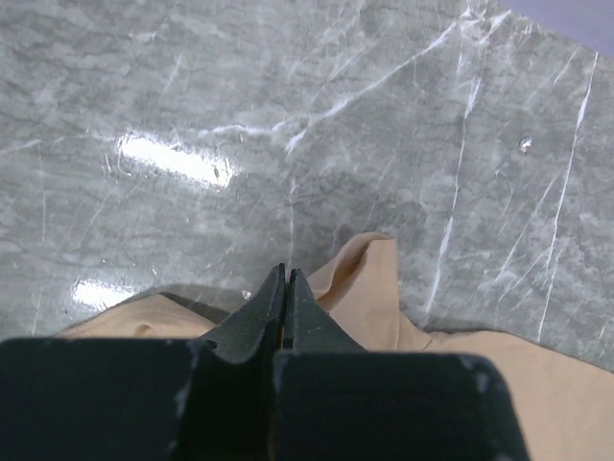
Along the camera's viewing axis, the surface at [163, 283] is 27.4 cm out.
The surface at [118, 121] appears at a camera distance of 25.7 cm.
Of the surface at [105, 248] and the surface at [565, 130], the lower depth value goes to the surface at [105, 248].
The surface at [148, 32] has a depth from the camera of 25.3 cm.
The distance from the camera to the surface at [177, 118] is 26.2 cm.
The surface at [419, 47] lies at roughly 28.2 cm from the camera.
